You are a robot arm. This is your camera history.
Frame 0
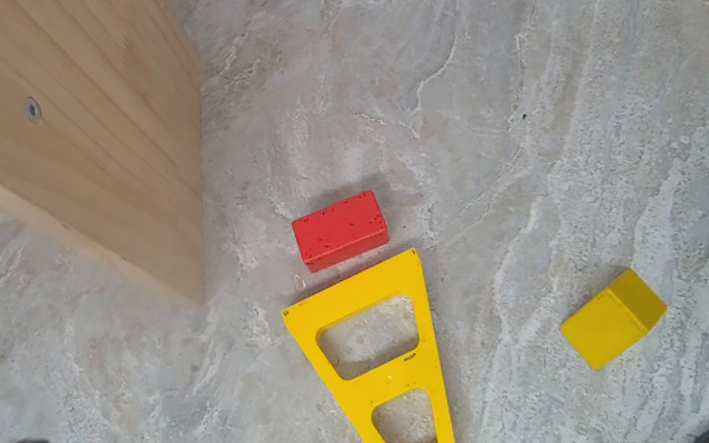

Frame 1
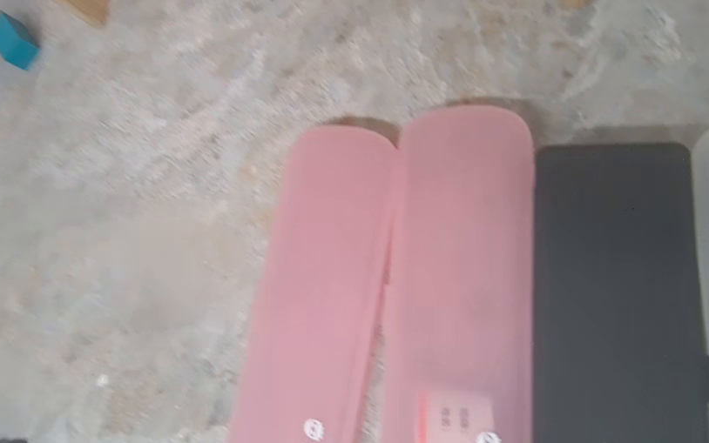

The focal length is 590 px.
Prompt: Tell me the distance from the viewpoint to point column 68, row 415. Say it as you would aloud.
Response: seventeen inches

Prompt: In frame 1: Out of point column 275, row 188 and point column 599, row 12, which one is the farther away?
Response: point column 275, row 188

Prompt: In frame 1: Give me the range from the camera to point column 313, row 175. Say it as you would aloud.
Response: fifteen inches

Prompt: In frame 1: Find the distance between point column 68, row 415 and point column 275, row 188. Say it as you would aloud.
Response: eight inches

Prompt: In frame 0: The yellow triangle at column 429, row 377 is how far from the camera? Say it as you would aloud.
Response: fifteen inches

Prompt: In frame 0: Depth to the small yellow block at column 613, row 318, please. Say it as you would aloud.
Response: fourteen inches

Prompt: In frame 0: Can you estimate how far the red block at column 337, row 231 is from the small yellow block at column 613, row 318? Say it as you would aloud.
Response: seven inches

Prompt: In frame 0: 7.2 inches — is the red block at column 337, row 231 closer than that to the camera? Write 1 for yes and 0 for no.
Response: 0

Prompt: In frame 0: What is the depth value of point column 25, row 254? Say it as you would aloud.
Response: seventeen inches

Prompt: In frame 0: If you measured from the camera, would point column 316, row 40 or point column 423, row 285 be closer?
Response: point column 423, row 285

